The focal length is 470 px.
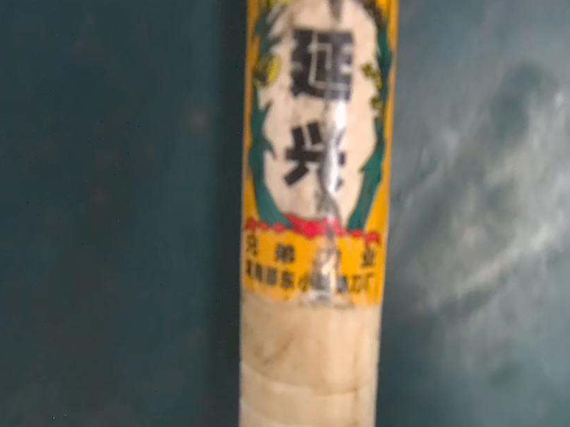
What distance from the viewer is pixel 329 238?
0.063 meters

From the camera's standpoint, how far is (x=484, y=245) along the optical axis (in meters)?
0.085

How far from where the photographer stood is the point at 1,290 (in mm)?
94

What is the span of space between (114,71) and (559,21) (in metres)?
0.075

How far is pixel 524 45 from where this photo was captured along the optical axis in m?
0.079

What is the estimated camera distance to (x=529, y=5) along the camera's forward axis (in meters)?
0.078

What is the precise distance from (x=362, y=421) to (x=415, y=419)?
31mm

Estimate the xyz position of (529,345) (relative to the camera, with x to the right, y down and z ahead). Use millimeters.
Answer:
(47, 24, 87)

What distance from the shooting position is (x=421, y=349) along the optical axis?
0.292 ft

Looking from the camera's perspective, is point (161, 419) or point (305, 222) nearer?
point (305, 222)

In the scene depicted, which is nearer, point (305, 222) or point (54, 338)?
point (305, 222)

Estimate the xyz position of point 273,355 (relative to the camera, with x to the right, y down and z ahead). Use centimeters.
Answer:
(-0.1, 1.9, 6.5)

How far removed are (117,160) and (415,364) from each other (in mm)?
67

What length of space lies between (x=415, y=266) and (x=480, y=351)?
21 millimetres

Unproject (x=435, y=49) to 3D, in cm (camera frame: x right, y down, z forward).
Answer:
(2.5, -2.5, 8.0)

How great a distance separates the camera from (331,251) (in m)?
0.063

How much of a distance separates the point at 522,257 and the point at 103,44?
0.083m

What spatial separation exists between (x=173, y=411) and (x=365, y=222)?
59 millimetres

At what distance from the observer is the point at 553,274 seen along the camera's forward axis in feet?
0.278

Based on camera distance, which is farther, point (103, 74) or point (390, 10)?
point (103, 74)

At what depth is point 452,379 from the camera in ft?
0.293
